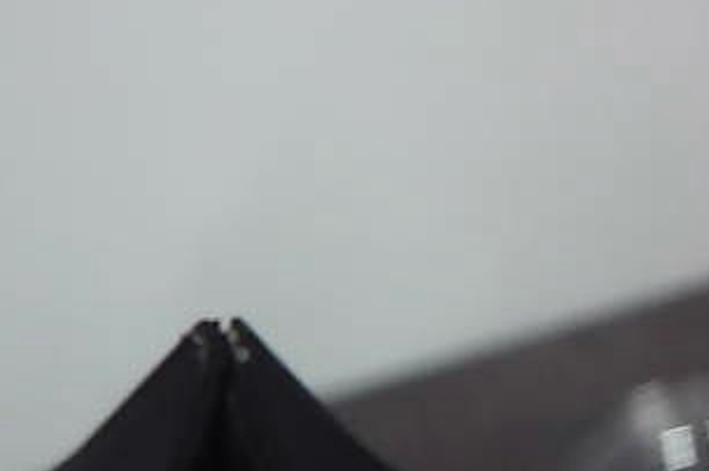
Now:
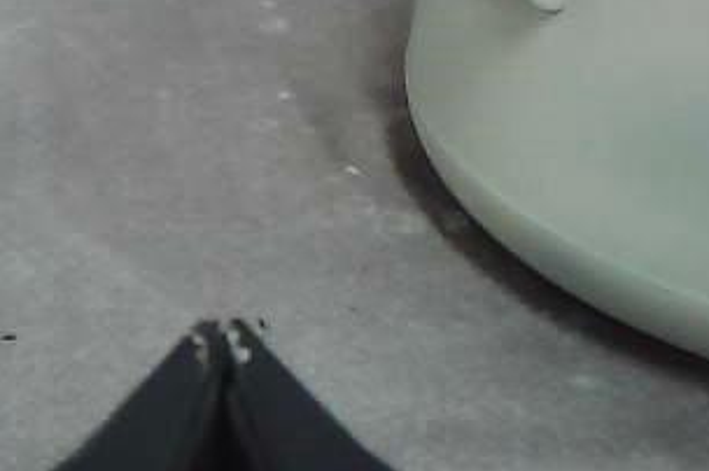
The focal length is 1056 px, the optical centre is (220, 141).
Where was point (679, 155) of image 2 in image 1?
out of view
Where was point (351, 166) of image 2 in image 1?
out of view
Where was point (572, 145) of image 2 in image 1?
out of view
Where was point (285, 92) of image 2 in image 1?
out of view
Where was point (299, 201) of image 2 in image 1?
out of view
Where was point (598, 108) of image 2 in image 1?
out of view
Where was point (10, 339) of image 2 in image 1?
out of view
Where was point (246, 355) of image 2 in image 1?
on the gripper
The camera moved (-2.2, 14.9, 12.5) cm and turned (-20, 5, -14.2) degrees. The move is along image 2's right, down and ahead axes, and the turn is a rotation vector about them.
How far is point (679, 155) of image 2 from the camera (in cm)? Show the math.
Match in image 1: out of view, so can't triangulate
Estimated depth ≈ 26.0 cm
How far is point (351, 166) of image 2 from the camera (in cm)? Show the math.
Match in image 1: out of view, so can't triangulate
Estimated depth ≈ 37.7 cm
